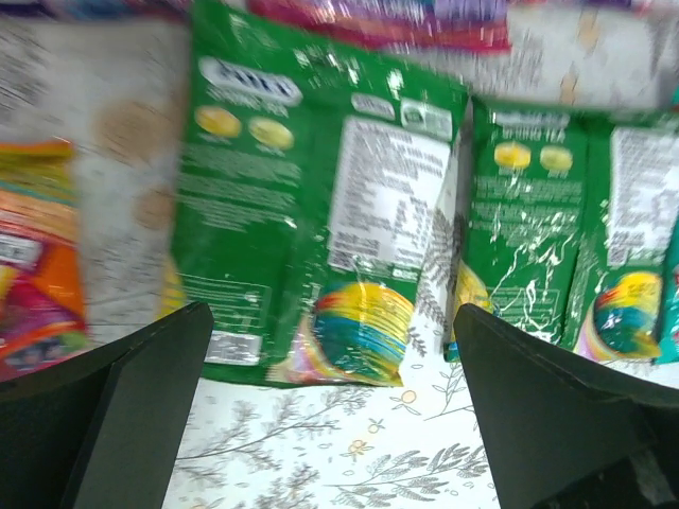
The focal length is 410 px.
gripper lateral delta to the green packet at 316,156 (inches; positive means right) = -0.3
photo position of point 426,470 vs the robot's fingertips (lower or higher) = lower
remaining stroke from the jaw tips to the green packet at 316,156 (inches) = 3.0
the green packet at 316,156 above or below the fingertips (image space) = above
